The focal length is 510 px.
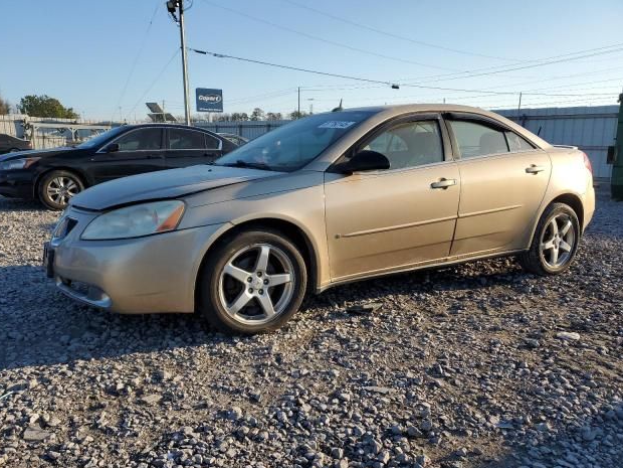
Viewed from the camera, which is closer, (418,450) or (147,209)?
(418,450)

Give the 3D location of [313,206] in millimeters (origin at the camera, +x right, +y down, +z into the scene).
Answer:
(11, -189, 3580)

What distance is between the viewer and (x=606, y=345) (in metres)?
3.37

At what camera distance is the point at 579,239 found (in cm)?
511

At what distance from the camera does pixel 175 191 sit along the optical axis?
11.0 feet

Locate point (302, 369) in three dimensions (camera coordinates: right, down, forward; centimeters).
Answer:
(-5, 80, 302)

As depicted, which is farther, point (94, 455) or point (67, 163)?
point (67, 163)

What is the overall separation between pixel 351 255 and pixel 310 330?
619 mm

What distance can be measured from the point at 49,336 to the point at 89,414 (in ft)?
3.72

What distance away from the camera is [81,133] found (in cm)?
3302

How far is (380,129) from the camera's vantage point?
401cm

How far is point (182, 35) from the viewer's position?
19471mm

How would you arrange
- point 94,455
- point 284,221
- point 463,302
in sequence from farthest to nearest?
1. point 463,302
2. point 284,221
3. point 94,455

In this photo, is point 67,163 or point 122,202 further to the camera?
point 67,163

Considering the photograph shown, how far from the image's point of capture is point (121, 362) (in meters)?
3.11

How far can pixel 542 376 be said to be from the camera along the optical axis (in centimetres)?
291

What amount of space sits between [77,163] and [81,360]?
21.1 feet

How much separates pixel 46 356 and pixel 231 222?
4.59 feet

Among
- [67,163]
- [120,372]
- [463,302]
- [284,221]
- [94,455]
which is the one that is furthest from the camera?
[67,163]

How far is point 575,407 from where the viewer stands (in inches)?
102

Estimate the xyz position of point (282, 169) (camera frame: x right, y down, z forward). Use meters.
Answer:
(-0.21, -0.48, 3.81)

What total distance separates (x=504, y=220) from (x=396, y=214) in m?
1.22

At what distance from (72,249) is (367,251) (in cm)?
202
